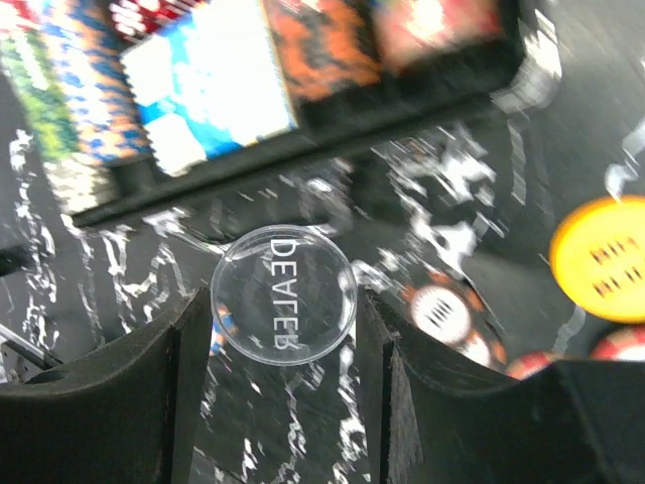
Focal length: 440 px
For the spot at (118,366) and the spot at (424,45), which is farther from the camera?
the spot at (424,45)

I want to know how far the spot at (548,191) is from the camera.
about 0.182 m

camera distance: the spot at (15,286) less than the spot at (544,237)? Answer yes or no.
no

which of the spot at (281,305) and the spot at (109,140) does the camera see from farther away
the spot at (109,140)

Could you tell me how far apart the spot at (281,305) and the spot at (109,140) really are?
about 0.155 m

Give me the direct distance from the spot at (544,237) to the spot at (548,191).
about 0.020 m

